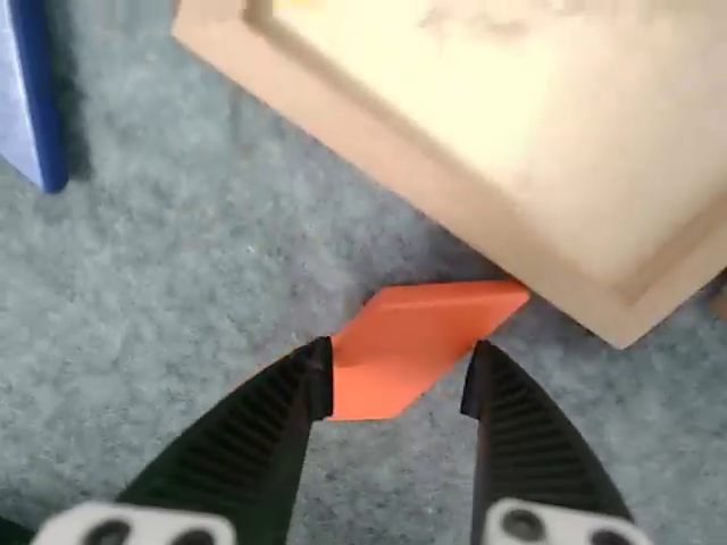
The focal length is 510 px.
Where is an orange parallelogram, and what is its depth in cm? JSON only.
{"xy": [419, 341], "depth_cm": 12.1}
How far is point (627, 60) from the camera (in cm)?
10.0
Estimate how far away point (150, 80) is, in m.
0.105
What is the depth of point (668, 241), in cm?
11.7
